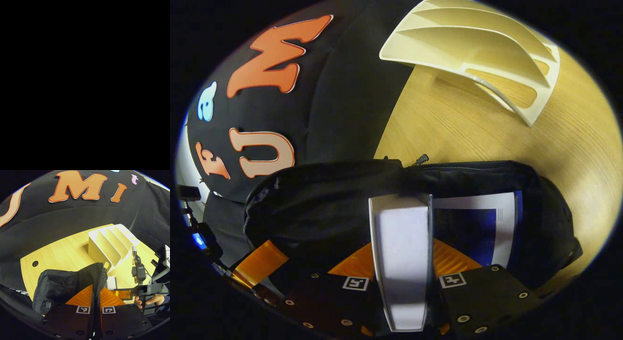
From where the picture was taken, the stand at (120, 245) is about 45.0 centimeters away.
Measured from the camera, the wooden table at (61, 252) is 56.1 centimeters away.
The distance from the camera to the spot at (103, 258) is 39.9 centimeters.
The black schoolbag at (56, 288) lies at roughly 32.7 centimeters from the camera.
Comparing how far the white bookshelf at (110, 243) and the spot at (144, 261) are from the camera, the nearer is the white bookshelf at (110, 243).
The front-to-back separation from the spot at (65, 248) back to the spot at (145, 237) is 36.6 centimeters.
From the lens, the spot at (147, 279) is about 39.4 centimeters away.
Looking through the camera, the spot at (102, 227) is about 75.0 centimeters away.
